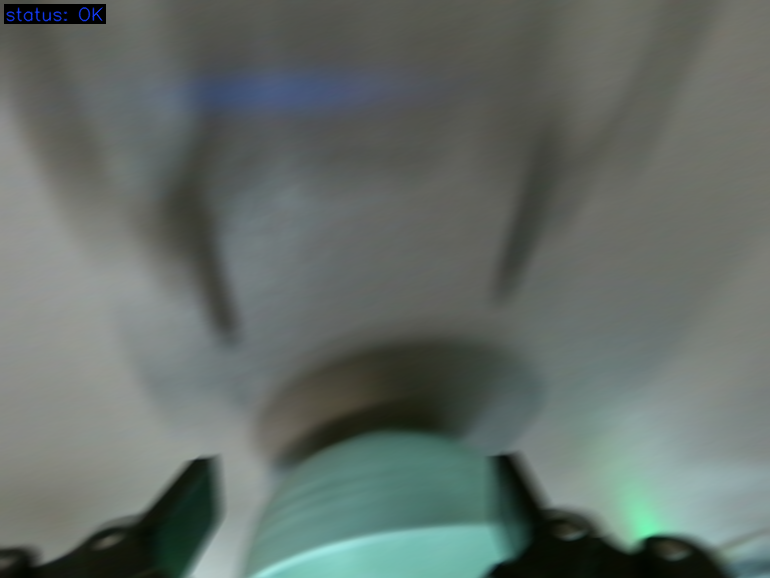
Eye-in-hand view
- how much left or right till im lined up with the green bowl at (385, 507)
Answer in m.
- Right by 0.010 m.
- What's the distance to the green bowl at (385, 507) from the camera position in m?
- 0.157 m.
